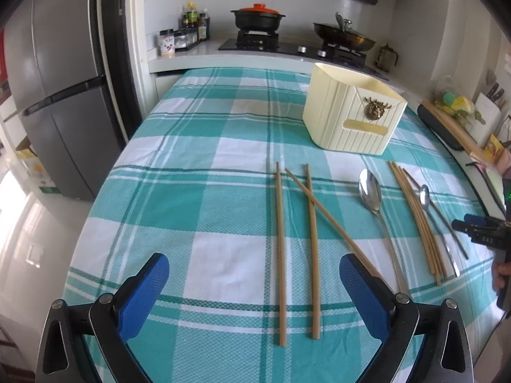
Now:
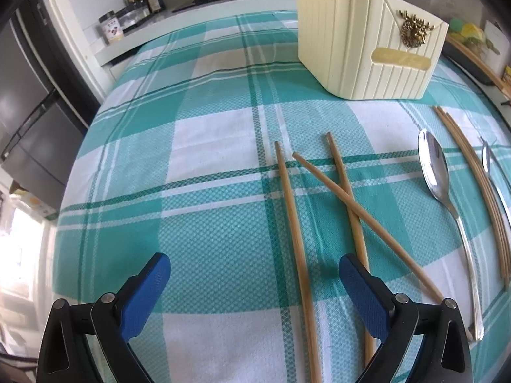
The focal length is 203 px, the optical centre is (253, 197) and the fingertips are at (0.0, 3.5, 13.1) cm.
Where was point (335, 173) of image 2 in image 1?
[305, 183]
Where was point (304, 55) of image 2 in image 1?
[305, 116]
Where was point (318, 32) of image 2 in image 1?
[316, 104]
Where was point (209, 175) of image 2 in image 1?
[237, 169]
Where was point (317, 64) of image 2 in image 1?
[311, 123]
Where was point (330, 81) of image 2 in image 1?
[316, 136]
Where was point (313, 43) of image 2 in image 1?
[312, 110]
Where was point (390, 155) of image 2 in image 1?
[341, 182]
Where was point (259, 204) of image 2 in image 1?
[262, 188]
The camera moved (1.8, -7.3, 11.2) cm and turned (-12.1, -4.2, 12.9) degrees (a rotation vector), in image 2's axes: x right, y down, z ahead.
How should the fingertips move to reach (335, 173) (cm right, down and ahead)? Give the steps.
Same point in image 1: (305, 183)
Lens distortion: small
Corrected for the turn = (305, 183) rotated by (12.1, 4.2, -12.9) degrees = (314, 124)
Parallax in y = 124 - 173 = -49 px
Pixels from centre = 124 - 197 = -73 px
Depth = (focal length * move down - pixels from centre * move ahead) / parallax = (203 * (-7.3) - (-73) * 11.2) / (-49) = (-1481.9 - (-817.6)) / (-49) = -664.3 / (-49) = 13.6 cm
Right of the camera: about 5.8 cm
Down from the camera: about -1.7 cm
Offset = (right, down, depth) - fingertips = (5.8, -1.7, 13.6) - (0.0, 3.5, 13.1) = (5.8, -5.2, 0.5) cm
Is that point where the fingertips would close? no
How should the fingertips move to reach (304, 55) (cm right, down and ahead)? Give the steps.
Same point in image 1: (305, 116)
Lens distortion: too large to triangulate
Depth: about 19.9 cm
Right of the camera: about 6.2 cm
Down from the camera: about -17.5 cm
Offset = (right, down, depth) - fingertips = (6.2, -17.5, 19.9) - (0.0, 3.5, 13.1) = (6.2, -21.0, 6.8) cm
Is that point where the fingertips would close? no
